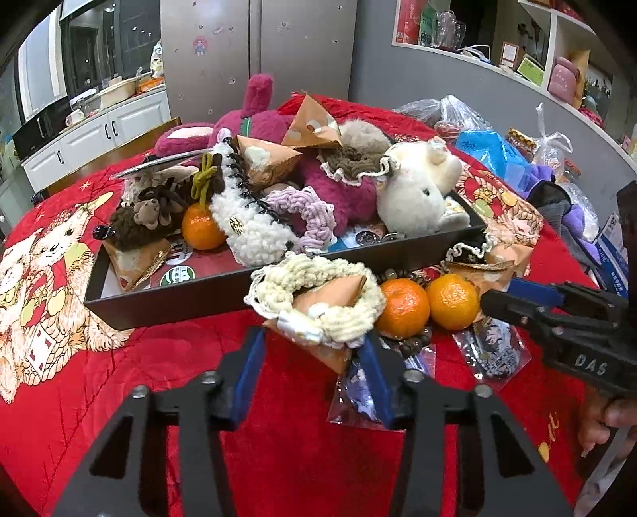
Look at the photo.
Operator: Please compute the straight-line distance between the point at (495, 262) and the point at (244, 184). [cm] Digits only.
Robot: 19.8
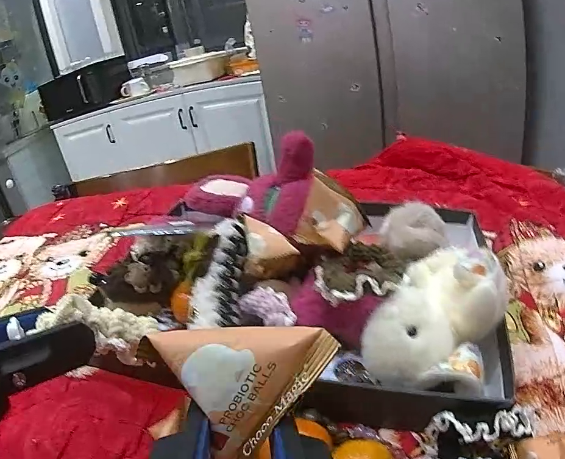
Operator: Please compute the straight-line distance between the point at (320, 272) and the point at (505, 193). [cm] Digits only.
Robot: 32.2
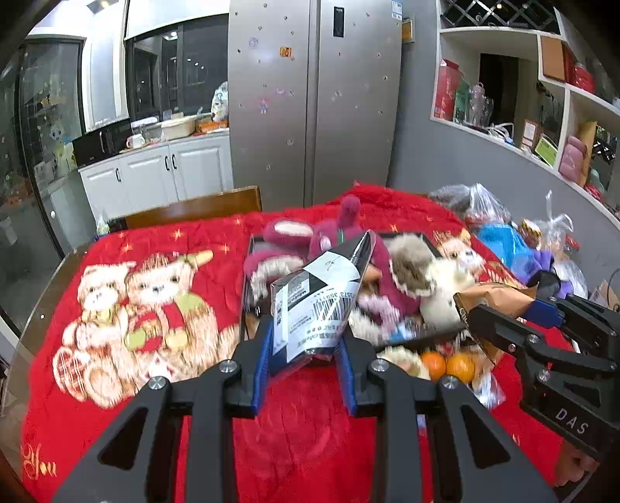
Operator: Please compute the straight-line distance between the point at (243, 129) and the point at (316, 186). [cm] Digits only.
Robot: 50.8
